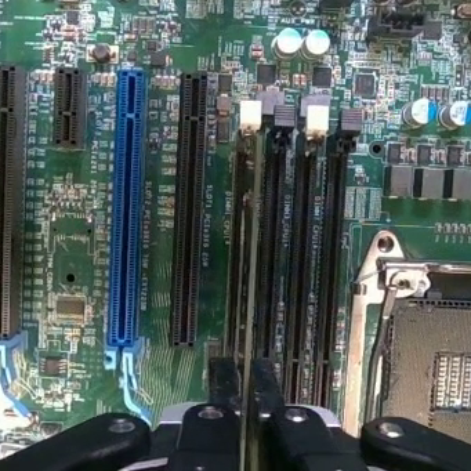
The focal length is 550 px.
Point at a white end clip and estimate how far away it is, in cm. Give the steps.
Pixel: (252, 118)
Endpoints: (250, 100), (250, 134)
Apparent size = 134 - 100 = 34 px
Physical size ~ 1.1 cm
Depth = focal length * physical size / apparent size = 550 * 1.1 / 34 = 17.8 cm
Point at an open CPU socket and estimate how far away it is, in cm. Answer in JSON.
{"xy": [459, 362], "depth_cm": 18.6}
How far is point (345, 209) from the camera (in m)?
0.184
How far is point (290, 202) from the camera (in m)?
0.183
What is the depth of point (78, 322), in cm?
18.6
